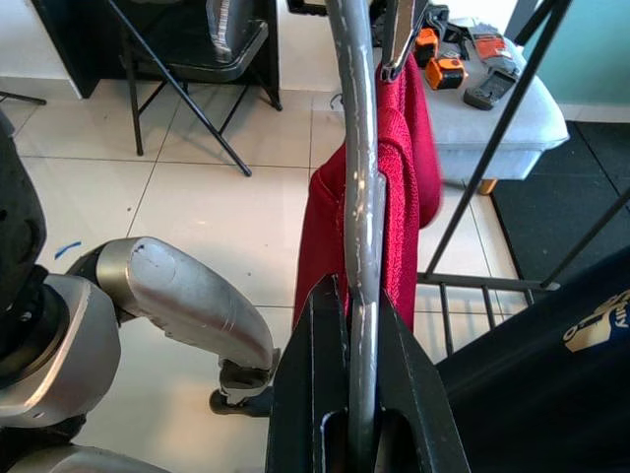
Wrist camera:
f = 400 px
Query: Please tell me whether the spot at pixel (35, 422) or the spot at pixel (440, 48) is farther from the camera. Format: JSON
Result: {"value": "spot at pixel (440, 48)"}
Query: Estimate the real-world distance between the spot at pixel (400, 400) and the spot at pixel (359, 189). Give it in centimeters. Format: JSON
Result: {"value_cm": 3.6}
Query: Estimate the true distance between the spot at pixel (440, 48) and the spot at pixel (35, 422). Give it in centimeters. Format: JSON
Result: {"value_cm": 113.1}
